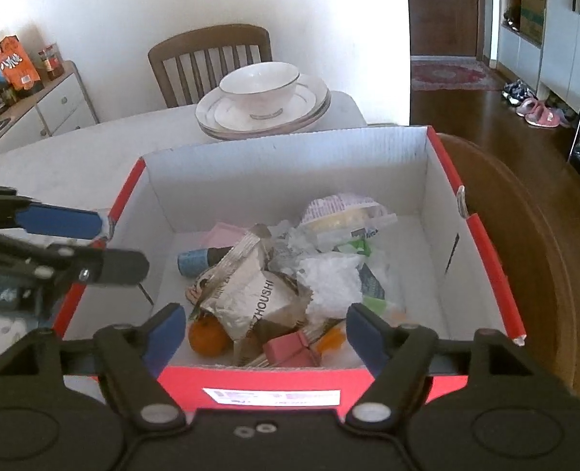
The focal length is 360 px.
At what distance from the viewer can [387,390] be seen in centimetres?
6.4

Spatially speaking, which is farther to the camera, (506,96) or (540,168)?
(506,96)

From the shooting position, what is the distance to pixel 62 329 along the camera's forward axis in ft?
0.62

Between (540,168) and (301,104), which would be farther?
(540,168)

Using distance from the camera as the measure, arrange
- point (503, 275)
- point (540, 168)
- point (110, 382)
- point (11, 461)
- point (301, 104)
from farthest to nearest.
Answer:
point (540, 168) → point (301, 104) → point (503, 275) → point (110, 382) → point (11, 461)

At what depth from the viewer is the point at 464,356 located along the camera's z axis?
7.9 cm

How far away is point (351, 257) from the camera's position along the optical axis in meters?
0.23

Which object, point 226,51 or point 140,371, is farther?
point 226,51

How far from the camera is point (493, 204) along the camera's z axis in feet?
1.12

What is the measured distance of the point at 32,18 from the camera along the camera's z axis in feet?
2.97

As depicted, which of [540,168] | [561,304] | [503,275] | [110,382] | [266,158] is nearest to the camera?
[110,382]

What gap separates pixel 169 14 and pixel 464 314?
3.999ft

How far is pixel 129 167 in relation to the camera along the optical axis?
1.656 ft

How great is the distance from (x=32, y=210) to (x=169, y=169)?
163 mm

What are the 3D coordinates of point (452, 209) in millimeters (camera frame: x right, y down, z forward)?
(117, -18, 238)

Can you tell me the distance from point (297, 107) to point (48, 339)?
0.46 metres

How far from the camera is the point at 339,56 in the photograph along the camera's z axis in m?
1.11

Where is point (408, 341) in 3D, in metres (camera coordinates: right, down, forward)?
(0.030, 0.027, 0.085)

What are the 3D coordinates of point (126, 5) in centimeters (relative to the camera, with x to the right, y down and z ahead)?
(-55.1, -78.8, 94.3)

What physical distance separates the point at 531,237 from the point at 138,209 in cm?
36.1

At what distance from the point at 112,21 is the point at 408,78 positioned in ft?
3.54

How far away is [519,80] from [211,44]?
2.06 m

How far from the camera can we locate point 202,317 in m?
0.26
